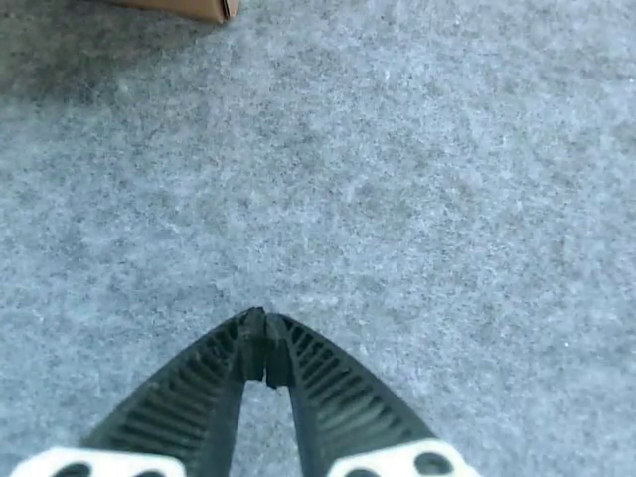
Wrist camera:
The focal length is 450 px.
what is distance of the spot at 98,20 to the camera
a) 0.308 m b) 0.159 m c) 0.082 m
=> b
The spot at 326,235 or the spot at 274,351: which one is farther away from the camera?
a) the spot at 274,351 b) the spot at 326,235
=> b
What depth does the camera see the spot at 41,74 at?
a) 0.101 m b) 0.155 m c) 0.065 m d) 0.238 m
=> b
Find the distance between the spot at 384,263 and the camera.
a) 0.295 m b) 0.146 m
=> b
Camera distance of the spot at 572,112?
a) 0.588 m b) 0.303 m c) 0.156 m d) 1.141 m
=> c
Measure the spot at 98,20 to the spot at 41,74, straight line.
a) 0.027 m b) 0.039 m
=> a
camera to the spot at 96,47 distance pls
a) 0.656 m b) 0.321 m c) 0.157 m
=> c
